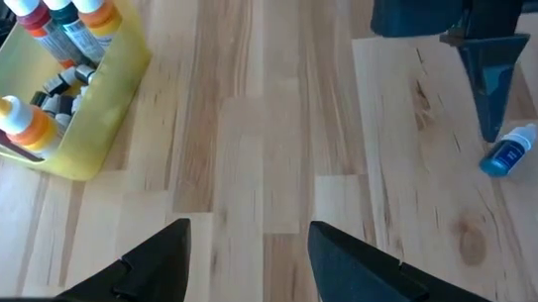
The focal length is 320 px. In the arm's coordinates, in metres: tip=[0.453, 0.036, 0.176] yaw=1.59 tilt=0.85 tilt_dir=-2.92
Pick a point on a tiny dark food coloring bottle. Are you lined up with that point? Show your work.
Tiny dark food coloring bottle: pixel (511, 148)
Going straight down, the gripper lands at: (287, 298)
Offset right in the image: about 0.176 m
Offset up in the image: about 0.097 m
Image right, in the arm's axes = (cos(yaw), sin(yaw)) = (cos(1.59), sin(1.59)) = (-0.019, 1.000)
Image up, in the arm's axes = (-sin(yaw), cos(yaw)) = (-1.000, -0.019)
Move = offset right * image right + offset up * image up = 0.176 * (-0.019, 1.000) + 0.097 * (-1.000, -0.019) = (-0.100, 0.174) m
New position = tip + move = (0.453, 0.036) + (-0.100, 0.174) = (0.353, 0.210) m
Length of the move = sqrt((-0.100)^2 + 0.174^2) = 0.201 m
Lined up (within 0.02 m)? 0.201 >= 0.02, so no
